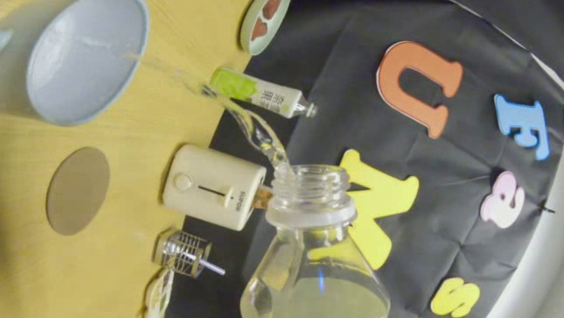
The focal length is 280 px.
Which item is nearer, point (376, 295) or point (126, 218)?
point (376, 295)

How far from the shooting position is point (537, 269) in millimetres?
784

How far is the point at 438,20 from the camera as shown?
73.2cm

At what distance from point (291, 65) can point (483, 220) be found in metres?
0.884

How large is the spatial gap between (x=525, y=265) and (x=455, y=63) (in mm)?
1010

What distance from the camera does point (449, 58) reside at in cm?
75.7

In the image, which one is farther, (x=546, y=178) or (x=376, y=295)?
(x=546, y=178)

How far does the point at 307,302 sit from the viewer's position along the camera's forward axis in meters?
0.085

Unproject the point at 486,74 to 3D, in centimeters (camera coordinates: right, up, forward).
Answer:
(69.5, 39.6, 77.1)

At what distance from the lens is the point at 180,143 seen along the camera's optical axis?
550mm

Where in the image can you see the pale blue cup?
(83, 58)

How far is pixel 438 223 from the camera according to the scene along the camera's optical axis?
31.80 inches

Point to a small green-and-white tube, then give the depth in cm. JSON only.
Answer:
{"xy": [258, 92], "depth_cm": 49.7}

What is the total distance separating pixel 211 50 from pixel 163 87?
14.3 cm

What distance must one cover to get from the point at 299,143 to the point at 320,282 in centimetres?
68.1

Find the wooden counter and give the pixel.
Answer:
(9, 286)

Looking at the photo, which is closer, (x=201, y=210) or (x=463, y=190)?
(x=201, y=210)

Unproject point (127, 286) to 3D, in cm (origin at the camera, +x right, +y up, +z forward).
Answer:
(-34.2, -28.0, 46.9)

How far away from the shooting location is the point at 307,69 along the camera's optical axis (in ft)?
2.424

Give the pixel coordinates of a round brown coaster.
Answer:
(78, 190)

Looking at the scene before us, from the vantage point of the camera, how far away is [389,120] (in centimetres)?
77.4
